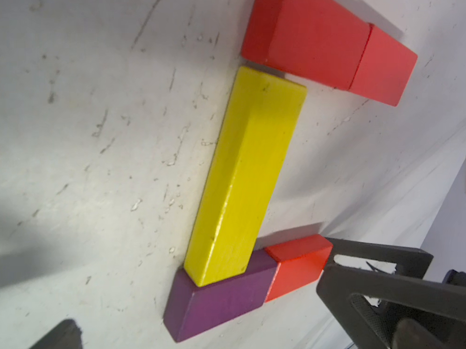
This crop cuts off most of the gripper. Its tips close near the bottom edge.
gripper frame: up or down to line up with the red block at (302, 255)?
down
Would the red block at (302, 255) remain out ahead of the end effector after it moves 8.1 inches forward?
no
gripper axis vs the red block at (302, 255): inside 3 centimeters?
no
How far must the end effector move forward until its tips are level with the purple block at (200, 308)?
3.8 centimeters
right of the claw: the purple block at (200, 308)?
no
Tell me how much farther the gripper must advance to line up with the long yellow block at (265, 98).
5.1 centimeters
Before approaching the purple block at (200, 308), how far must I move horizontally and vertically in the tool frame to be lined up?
left: 1.9 centimeters and down: 3.5 centimeters
